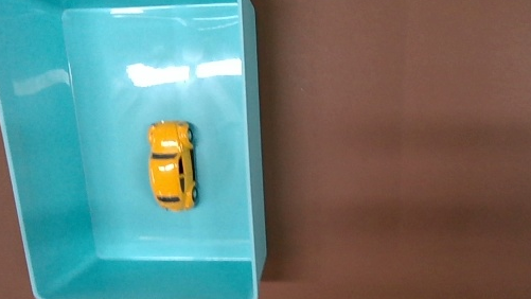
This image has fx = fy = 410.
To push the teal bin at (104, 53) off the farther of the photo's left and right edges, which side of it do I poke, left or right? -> Left
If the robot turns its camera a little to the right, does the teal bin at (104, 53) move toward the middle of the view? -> No
